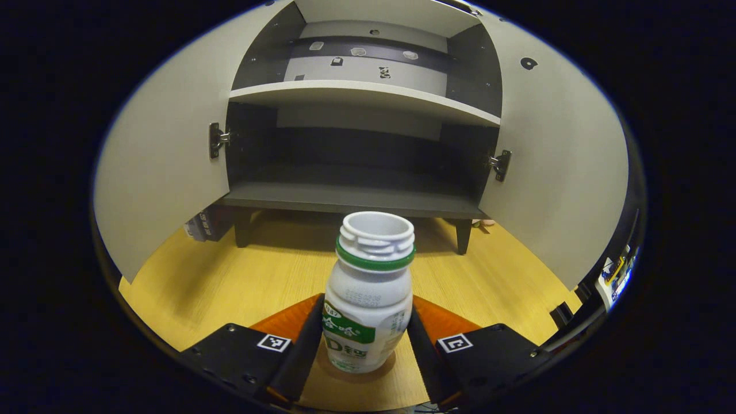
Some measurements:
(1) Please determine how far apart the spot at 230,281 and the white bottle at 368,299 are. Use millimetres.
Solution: About 268 mm
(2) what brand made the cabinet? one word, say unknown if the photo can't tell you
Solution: Unknown
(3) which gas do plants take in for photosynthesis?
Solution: Carbon dioxide
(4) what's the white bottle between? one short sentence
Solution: The white bottle is between the gripper's two fingers.
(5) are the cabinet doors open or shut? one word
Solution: Open
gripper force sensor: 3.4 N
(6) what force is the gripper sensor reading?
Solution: 3.4 N
